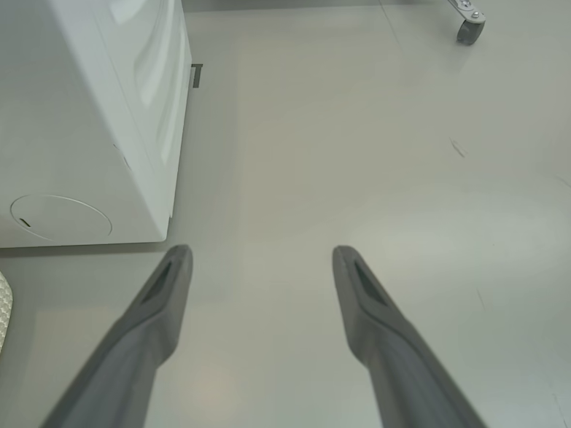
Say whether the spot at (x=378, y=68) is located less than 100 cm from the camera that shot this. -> yep
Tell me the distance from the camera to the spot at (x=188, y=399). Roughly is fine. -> Around 36 cm.
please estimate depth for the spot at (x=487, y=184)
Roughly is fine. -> That's 58 cm.
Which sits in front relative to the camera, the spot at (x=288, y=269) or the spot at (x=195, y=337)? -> The nearer one is the spot at (x=195, y=337).
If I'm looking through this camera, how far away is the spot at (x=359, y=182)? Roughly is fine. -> It's about 56 cm away.
